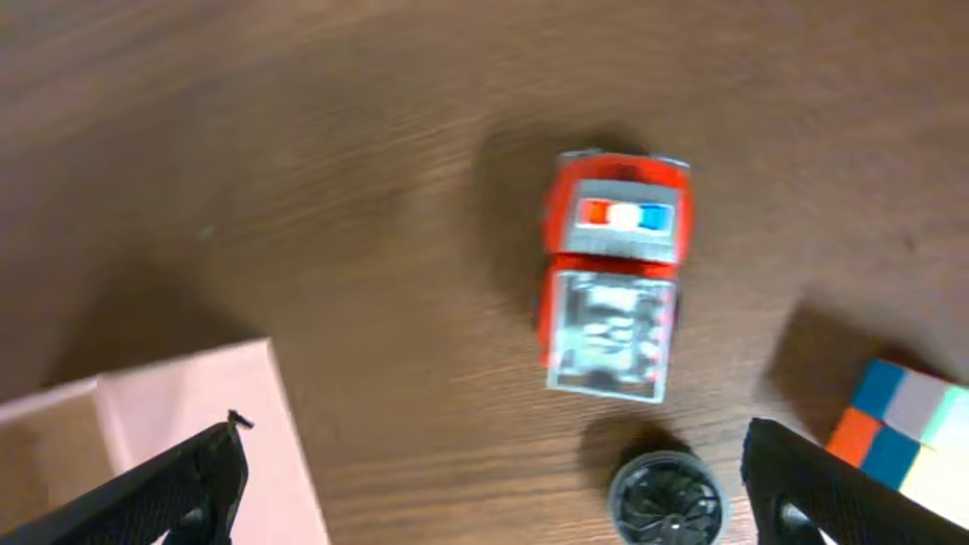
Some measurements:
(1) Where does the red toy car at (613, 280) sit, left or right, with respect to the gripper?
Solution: right
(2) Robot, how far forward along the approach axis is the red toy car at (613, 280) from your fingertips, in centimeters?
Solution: about 8.5 cm
